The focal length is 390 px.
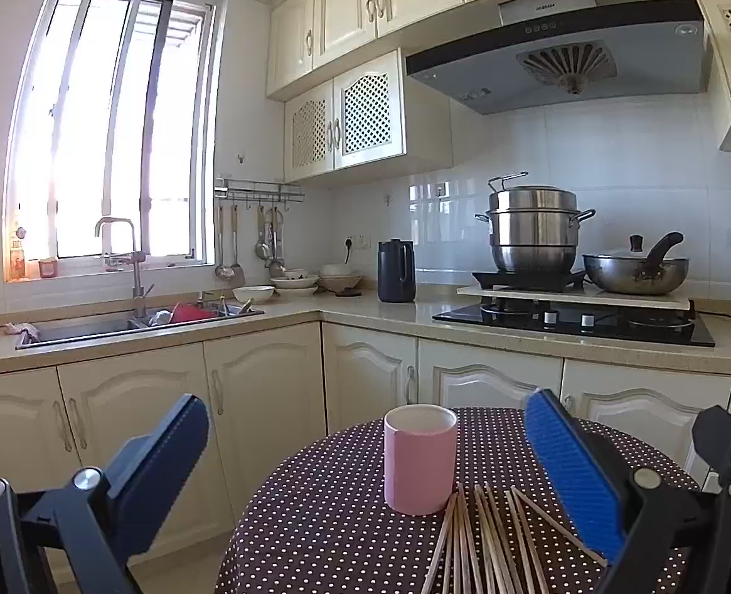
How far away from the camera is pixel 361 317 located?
113.5cm

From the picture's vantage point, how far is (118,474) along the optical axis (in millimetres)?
70

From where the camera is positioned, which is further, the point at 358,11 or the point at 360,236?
the point at 360,236

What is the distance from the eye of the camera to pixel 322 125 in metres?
1.544

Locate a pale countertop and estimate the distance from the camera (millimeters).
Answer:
(381,316), 1130 millimeters

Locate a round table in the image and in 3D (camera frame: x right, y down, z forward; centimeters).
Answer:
(299,576), at (-5.9, 25.4, 27.9)

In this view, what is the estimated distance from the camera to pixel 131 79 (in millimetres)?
1242

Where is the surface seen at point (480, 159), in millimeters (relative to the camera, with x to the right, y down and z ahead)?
(451, -536, 1393)

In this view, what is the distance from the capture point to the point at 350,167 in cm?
148.0

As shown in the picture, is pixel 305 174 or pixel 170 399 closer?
pixel 170 399

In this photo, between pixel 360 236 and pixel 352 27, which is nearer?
pixel 352 27

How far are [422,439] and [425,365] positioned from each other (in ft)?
2.119

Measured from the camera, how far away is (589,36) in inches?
25.75

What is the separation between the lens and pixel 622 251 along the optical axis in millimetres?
813

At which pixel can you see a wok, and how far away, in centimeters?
(635,271), 72.0 centimeters

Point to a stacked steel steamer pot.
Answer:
(534, 227)

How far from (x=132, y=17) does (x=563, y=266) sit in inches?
78.07

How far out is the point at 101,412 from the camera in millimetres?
754

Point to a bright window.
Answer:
[112,137]

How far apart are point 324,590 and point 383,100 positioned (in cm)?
142.8

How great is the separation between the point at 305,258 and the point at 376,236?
365mm

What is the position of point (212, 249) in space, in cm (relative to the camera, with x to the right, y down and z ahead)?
(-64.8, -19.9, 153.9)
